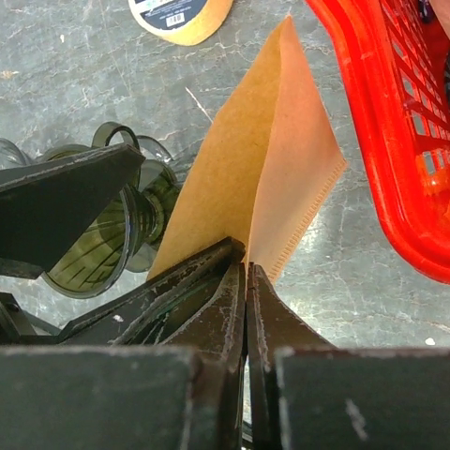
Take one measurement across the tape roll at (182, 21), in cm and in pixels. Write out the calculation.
True span ≈ 8.3 cm
Edges: (138, 22), (221, 22)
Apparent span = 221 − 138 = 83 px
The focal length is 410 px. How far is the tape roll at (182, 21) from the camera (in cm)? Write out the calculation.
Depth = focal length × true span / apparent span = 410 × 8.3 / 83 = 41.0 cm
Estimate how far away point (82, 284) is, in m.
0.278
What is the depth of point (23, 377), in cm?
3.2
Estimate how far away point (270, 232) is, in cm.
14.5
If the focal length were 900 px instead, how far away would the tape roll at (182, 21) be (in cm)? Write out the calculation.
Depth = focal length × true span / apparent span = 900 × 8.3 / 83 = 90.0 cm
